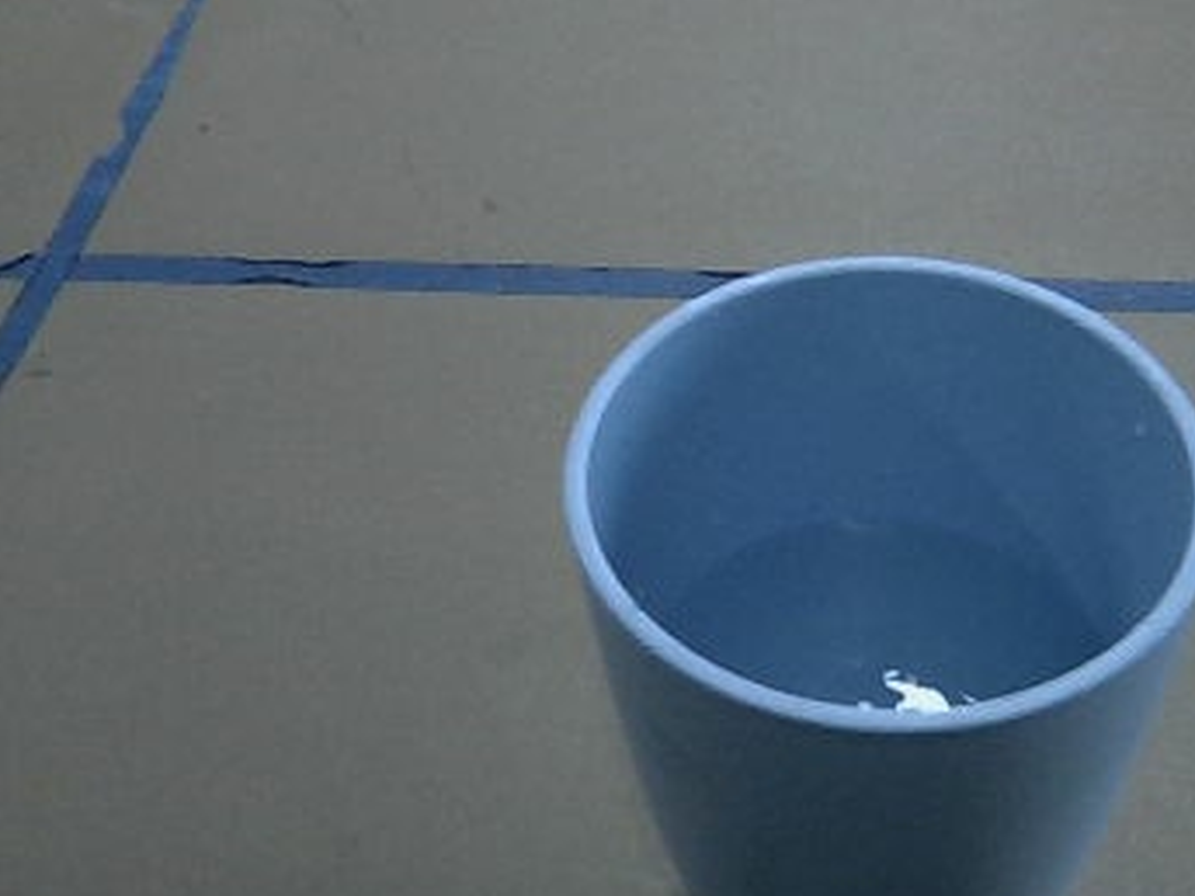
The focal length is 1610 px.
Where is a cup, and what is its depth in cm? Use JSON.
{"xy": [894, 501], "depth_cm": 24.9}
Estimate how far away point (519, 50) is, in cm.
44.6
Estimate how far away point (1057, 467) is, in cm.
22.7
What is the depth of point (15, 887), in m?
0.280
